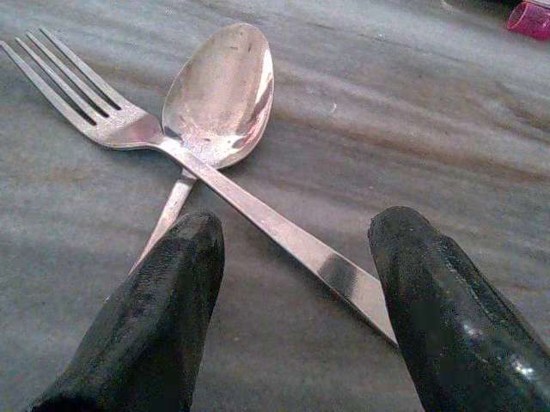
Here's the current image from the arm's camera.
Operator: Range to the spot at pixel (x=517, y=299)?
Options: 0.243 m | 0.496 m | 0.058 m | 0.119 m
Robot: 0.119 m
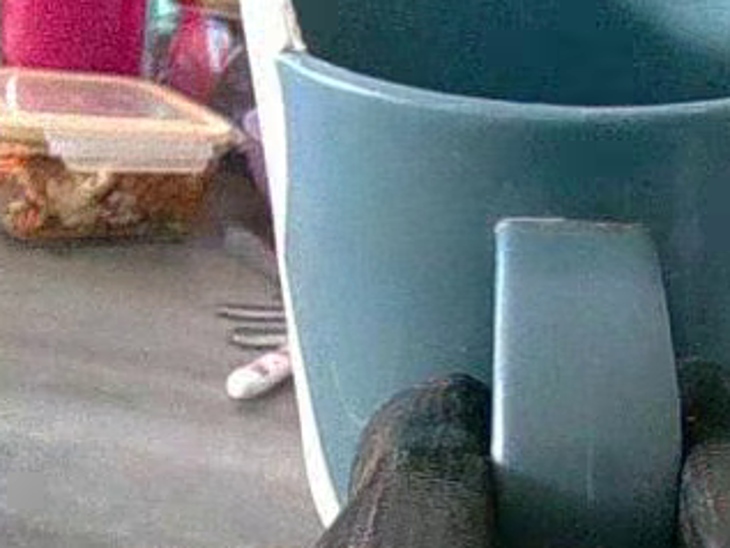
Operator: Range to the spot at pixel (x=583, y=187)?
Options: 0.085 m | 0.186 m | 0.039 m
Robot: 0.085 m
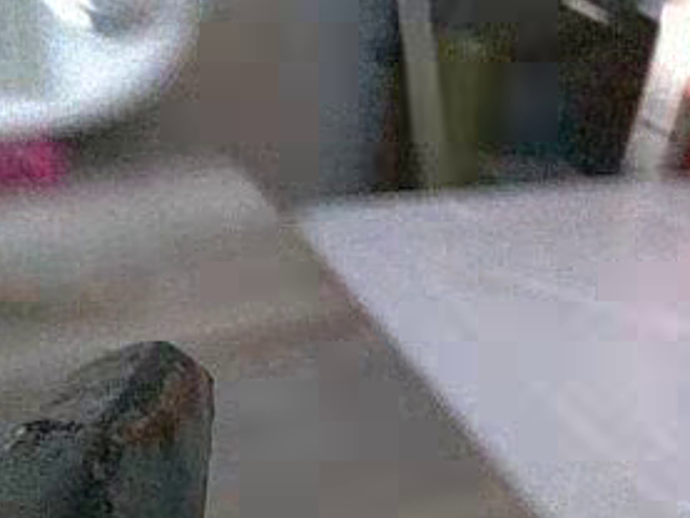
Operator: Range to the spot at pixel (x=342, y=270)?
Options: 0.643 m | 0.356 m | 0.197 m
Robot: 0.356 m
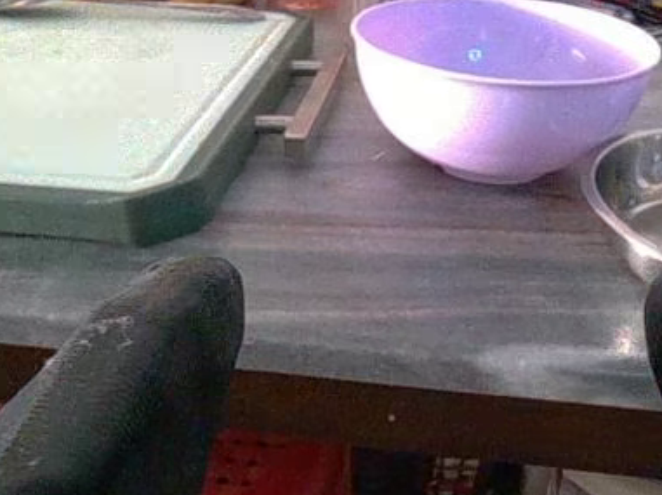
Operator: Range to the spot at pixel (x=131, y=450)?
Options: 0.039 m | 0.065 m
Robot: 0.065 m
